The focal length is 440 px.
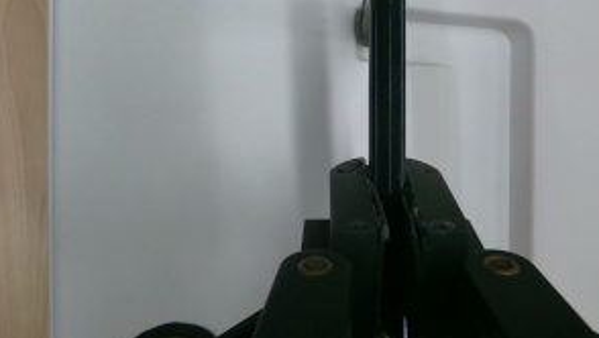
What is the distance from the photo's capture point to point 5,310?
27.9cm

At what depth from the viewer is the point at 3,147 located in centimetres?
28.2

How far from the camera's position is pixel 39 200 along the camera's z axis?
0.930ft

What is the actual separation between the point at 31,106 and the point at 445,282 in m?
0.286

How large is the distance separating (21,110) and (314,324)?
28.6cm

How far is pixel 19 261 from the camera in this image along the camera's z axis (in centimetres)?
28.1

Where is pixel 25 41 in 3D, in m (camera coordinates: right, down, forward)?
(-0.165, -0.077, 0.285)

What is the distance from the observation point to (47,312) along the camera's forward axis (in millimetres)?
283

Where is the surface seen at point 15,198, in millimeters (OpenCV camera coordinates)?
(-169, 18, 282)

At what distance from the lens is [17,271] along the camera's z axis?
28.1 cm

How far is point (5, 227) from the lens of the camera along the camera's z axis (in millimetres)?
281

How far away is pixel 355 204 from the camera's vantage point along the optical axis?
88 millimetres
